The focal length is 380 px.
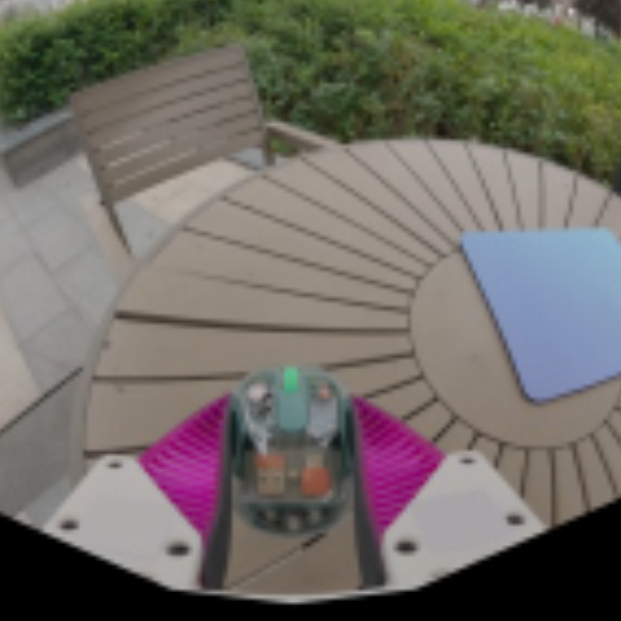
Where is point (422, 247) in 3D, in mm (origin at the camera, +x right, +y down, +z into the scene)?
(121, -66, 398)

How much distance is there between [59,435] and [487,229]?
4.347ft

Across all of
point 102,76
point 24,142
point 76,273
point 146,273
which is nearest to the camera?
point 146,273

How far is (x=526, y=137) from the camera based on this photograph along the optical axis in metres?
1.340

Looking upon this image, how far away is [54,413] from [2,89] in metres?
2.668

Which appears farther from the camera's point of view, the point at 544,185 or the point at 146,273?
the point at 544,185

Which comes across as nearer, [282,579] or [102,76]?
[282,579]

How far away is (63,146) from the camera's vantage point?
2217mm

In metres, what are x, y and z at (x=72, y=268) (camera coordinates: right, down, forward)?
(-1.123, -0.162, 1.551)

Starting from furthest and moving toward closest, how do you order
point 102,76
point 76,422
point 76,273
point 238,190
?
point 102,76 → point 76,273 → point 238,190 → point 76,422

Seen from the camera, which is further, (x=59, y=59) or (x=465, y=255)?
(x=59, y=59)

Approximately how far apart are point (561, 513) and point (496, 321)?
0.190 metres

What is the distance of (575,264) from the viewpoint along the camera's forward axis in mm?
364

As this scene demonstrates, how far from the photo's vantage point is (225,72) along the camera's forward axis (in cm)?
83.0

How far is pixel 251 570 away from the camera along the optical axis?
196mm

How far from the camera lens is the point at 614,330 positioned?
0.298 meters

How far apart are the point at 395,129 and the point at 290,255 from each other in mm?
1682

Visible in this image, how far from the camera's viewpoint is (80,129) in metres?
0.685

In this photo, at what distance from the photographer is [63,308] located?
1.389 metres

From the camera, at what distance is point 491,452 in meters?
0.245

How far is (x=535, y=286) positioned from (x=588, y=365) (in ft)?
0.345

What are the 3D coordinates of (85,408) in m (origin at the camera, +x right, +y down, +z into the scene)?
(-0.183, 0.088, 0.269)

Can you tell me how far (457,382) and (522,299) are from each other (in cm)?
12.2
